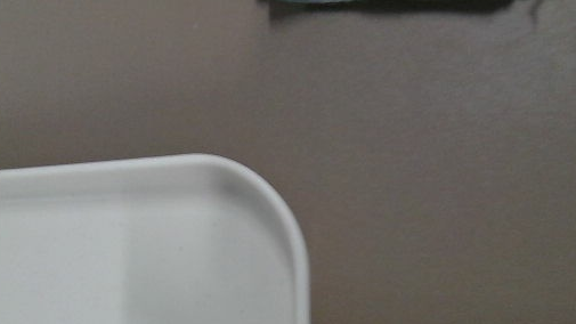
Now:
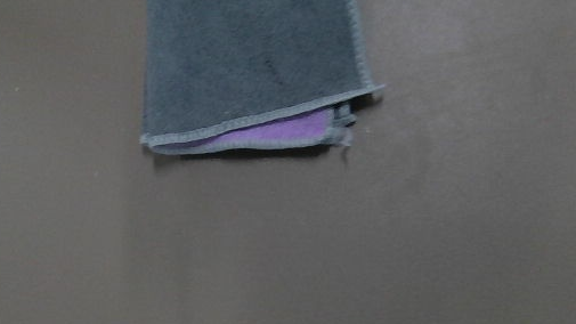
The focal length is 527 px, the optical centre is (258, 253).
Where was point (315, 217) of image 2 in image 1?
[480, 96]
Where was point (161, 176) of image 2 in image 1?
[279, 31]
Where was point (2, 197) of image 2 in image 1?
[82, 52]
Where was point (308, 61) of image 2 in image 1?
out of view
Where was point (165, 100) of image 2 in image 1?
out of view
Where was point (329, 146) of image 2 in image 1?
out of view
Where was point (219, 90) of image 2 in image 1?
out of view
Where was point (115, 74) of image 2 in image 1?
out of view
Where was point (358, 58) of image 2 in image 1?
out of view
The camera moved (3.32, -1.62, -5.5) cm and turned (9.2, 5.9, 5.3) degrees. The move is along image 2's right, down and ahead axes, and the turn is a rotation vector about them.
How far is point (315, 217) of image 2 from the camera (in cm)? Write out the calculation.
Same point in image 1: (480, 96)
Lens distortion: small
With the camera's turn undone = (480, 96) rotated by (-9.2, -5.9, -5.3) degrees = (402, 173)
Parallax in x = 402 - 315 = 87 px
Pixels from centre = 402 - 258 = 144 px
Depth = (focal length × move right - pixels from centre × move ahead) / parallax = (527 × 3.32 - 144 × (-5.5)) / 87 = (1749.64 - (-792)) / 87 = 2541.64 / 87 = 29.2 cm
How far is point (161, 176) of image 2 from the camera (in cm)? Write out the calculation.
Same point in image 1: (279, 31)
Lens distortion: small
With the camera's turn undone = (279, 31) rotated by (-9.2, -5.9, -5.3) degrees = (209, 126)
Parallax in y = 126 - 176 = -50 px
Pixels from centre = 126 - 253 = -127 px
Depth = (focal length × move down - pixels from centre × move ahead) / parallax = (527 × (-1.62) - (-127) × (-5.5)) / (-50) = (-853.74 - 698.5) / (-50) = -1552.24 / (-50) = 31.0 cm
